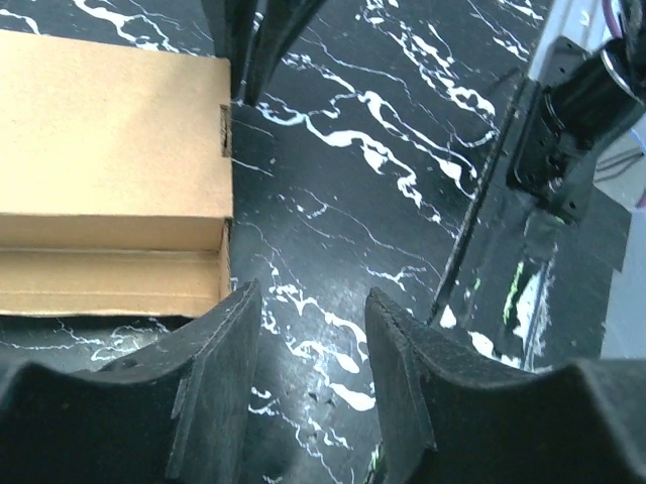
Ignoring left-right and up-down, how far ahead of the fingers along the tool axis is the cardboard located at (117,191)?
4.3 cm.
Does the cardboard appear on the left or right relative to the tool tip?
Left.
